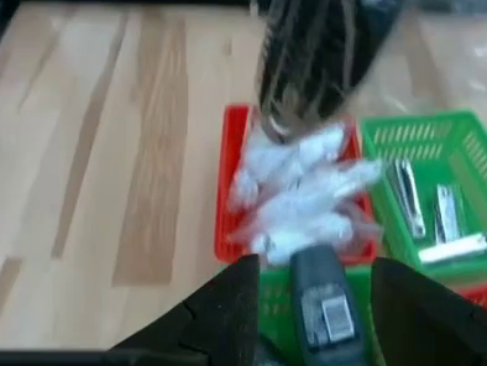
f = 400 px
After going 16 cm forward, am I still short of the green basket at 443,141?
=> Yes
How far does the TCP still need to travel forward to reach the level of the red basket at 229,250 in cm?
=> 15.5 cm
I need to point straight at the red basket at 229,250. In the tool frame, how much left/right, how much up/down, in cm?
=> 4.4 cm to the left; 7.4 cm down
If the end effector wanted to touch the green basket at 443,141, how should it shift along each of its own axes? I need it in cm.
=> 15.1 cm to the right; 2.5 cm down; 28.8 cm forward
